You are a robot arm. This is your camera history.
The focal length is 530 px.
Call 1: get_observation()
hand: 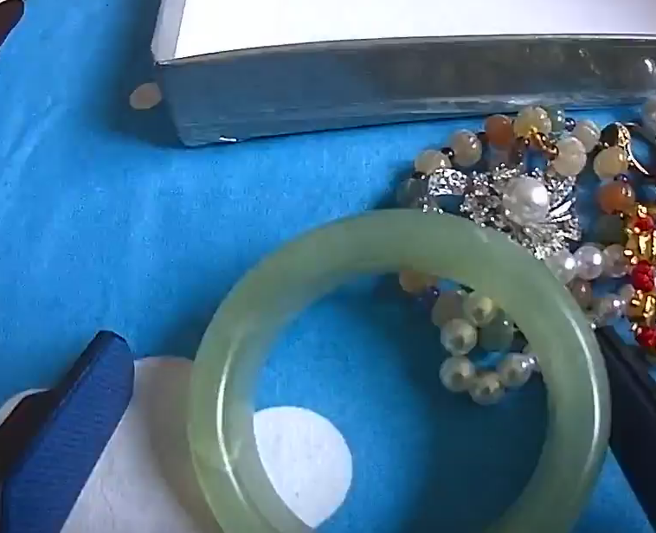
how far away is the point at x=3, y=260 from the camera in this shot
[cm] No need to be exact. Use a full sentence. From the viewpoint of this photo, the point at x=3, y=260 is 13 centimetres away.
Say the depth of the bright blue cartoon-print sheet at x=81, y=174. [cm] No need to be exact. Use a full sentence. The distance between the lens and the bright blue cartoon-print sheet at x=81, y=174 is 15 centimetres.
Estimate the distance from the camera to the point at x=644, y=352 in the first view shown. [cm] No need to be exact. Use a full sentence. The camera sees the point at x=644, y=352 in the first view shown at a depth of 11 centimetres.
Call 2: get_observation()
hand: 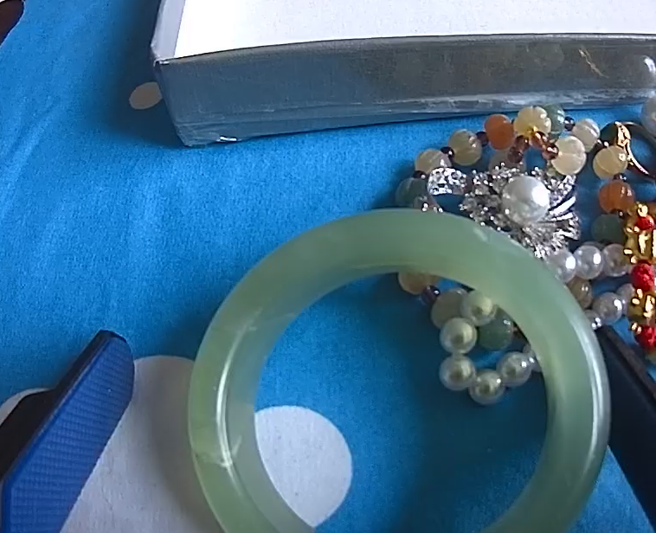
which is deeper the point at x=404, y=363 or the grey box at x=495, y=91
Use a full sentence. Of the pair the point at x=404, y=363 and the grey box at x=495, y=91, the one farther out is the grey box at x=495, y=91.
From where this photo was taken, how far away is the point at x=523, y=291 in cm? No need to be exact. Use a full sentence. The point at x=523, y=291 lies at roughly 9 centimetres from the camera.
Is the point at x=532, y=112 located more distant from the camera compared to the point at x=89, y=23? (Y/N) N
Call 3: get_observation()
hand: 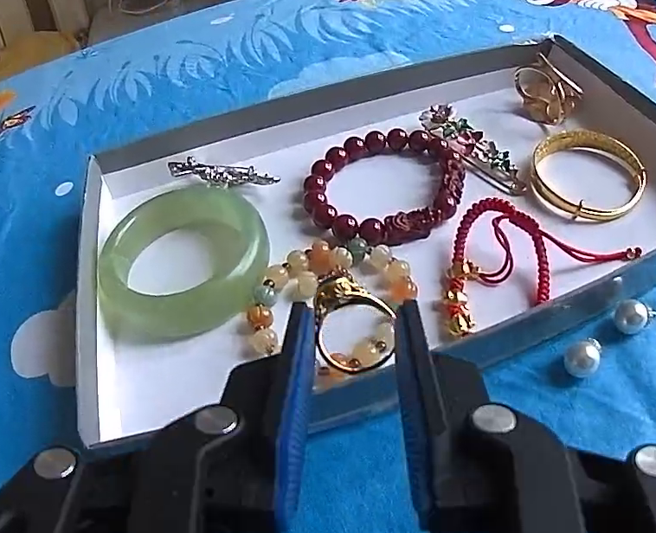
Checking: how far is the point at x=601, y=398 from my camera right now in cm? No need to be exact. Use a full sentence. By my estimate, the point at x=601, y=398 is 17 centimetres from the camera.
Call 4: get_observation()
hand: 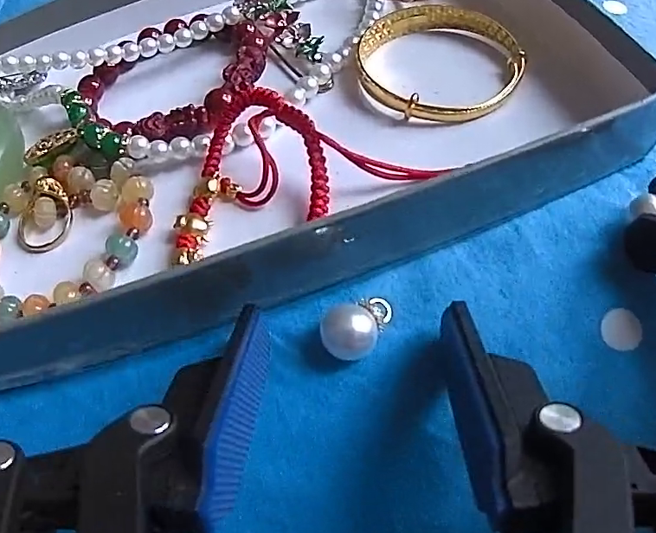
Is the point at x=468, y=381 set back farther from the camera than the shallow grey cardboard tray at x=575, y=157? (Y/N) N
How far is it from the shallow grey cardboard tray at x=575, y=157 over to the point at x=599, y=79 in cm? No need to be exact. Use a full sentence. A string stretched from the shallow grey cardboard tray at x=575, y=157 to the point at x=599, y=79 would measure 5 centimetres.
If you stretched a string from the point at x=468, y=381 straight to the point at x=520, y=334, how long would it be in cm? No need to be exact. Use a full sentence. The distance from the point at x=468, y=381 to the point at x=520, y=334 is 4 centimetres.
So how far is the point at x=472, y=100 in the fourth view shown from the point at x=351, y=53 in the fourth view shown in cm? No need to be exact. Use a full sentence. The distance of the point at x=472, y=100 in the fourth view shown from the point at x=351, y=53 in the fourth view shown is about 5 centimetres.
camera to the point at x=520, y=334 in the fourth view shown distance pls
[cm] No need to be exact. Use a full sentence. The range from the camera to the point at x=520, y=334 in the fourth view shown is 13 centimetres.
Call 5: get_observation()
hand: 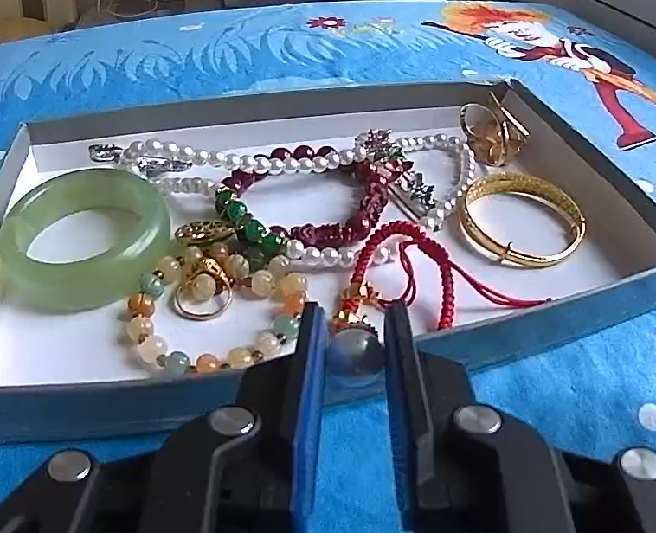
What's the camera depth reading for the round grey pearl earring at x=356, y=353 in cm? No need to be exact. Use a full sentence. From the viewpoint of this photo, the round grey pearl earring at x=356, y=353 is 12 centimetres away.
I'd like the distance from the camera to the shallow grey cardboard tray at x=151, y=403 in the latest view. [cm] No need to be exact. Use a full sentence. The range from the camera to the shallow grey cardboard tray at x=151, y=403 in the latest view is 15 centimetres.
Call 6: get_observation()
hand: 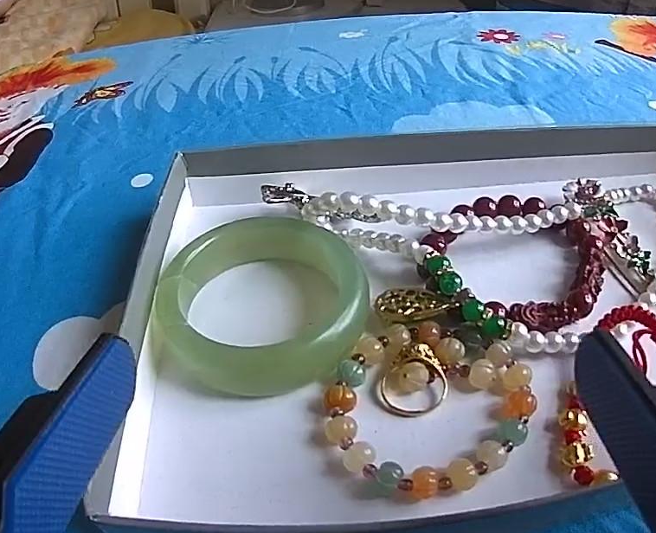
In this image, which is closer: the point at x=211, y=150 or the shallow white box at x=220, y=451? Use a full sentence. Between the point at x=211, y=150 and the shallow white box at x=220, y=451, the one that comes first in depth is the shallow white box at x=220, y=451.
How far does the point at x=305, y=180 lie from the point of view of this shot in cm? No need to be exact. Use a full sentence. The depth at the point at x=305, y=180 is 25 centimetres.
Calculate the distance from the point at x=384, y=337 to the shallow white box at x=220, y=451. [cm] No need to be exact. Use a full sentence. The Euclidean distance from the point at x=384, y=337 to the shallow white box at x=220, y=451 measures 7 centimetres.
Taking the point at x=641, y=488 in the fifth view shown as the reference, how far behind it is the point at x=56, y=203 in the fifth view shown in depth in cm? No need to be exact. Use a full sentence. With the point at x=641, y=488 in the fifth view shown set to zero depth, the point at x=56, y=203 in the fifth view shown sits at 16 centimetres.
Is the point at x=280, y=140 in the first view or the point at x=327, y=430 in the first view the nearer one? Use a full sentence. Between the point at x=280, y=140 in the first view and the point at x=327, y=430 in the first view, the one more in the foreground is the point at x=327, y=430 in the first view.
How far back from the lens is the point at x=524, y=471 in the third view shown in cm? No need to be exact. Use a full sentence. From where the picture was taken, the point at x=524, y=471 in the third view shown is about 7 centimetres away.
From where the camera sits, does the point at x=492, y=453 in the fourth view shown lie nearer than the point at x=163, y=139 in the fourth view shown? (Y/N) Y
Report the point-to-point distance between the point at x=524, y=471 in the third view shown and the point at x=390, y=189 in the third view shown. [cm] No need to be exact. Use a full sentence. Between the point at x=524, y=471 in the third view shown and the point at x=390, y=189 in the third view shown, the distance is 20 centimetres.
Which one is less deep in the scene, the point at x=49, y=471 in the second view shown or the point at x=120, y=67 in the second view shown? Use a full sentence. Of the point at x=49, y=471 in the second view shown and the point at x=120, y=67 in the second view shown, the lower depth value goes to the point at x=49, y=471 in the second view shown.
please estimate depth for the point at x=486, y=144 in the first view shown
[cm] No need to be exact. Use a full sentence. The point at x=486, y=144 in the first view shown has a depth from the camera of 14 centimetres.
